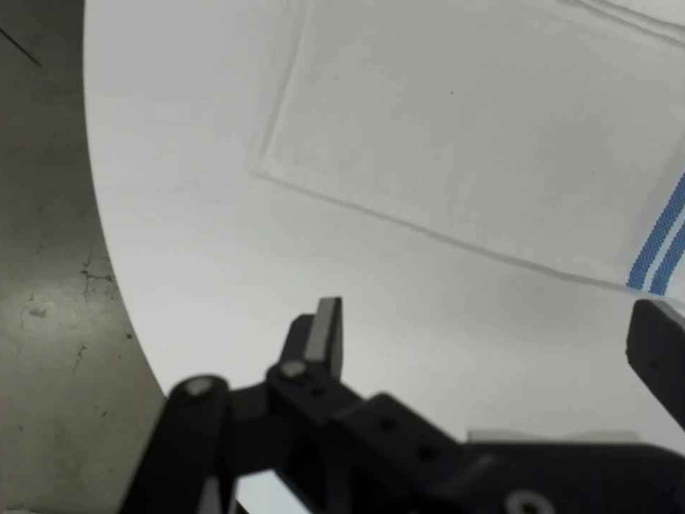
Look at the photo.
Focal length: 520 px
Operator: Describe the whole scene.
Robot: A white cloth with blue stripes near one edge lies on a white table with a curved edge. Black gripper parts reach in from the bottom and right of the view. A worn grey floor is visible on the left.
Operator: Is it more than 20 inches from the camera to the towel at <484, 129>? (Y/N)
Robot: N
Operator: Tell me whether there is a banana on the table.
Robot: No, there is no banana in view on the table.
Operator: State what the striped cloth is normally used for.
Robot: Drying or wiping things.
